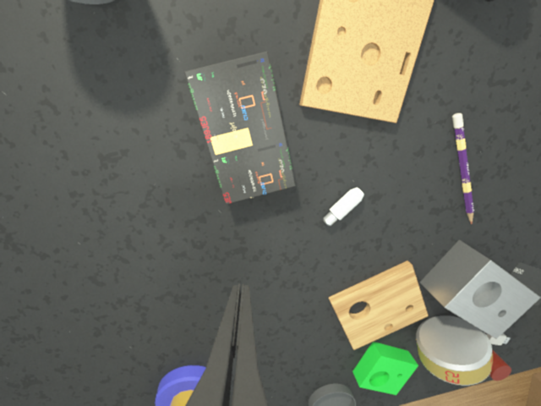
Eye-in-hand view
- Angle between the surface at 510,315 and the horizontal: 0°
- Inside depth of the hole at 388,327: 5 mm
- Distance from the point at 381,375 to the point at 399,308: 119 mm
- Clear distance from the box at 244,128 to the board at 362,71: 24 mm
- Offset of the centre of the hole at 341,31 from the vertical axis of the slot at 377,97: 71 mm
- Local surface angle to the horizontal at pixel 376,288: 1°
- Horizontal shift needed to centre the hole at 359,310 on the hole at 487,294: 146 mm
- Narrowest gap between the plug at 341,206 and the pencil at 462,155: 119 mm
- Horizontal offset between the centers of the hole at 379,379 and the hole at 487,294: 187 mm
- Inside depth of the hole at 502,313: 6 mm
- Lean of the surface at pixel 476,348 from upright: 0°
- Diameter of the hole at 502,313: 12 mm
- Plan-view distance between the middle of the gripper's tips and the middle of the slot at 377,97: 162 mm
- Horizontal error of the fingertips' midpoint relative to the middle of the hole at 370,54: 173 mm
